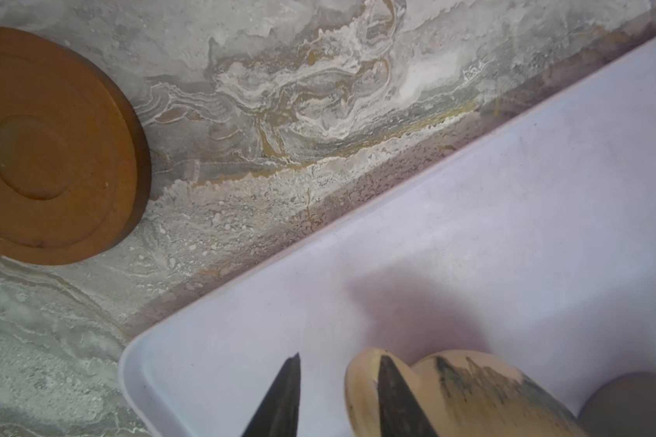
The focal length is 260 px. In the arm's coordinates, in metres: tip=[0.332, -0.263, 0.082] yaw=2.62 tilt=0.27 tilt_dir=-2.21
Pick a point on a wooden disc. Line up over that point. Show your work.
Wooden disc: pixel (49, 145)
Where the gripper would land: (336, 287)
Error right in the picture: about -0.147 m
Error up in the picture: about 0.078 m
Picture right, in the arm's axes = (cos(yaw), sin(yaw)) = (cos(2.62), sin(2.62)) = (-0.867, 0.498)
Picture up, in the arm's axes = (-sin(yaw), cos(yaw)) = (-0.498, -0.867)
Move = error right * picture right + error up * picture up = -0.147 * (-0.867, 0.498) + 0.078 * (-0.498, -0.867) = (0.089, -0.141) m
Goal = tip + move = (0.332, -0.263) + (0.089, -0.141) = (0.421, -0.404) m
Distance to move = sqrt(0.089^2 + (-0.141)^2) = 0.167 m
Lined up to begin with (within 0.02 m)? 0.167 >= 0.02, so no
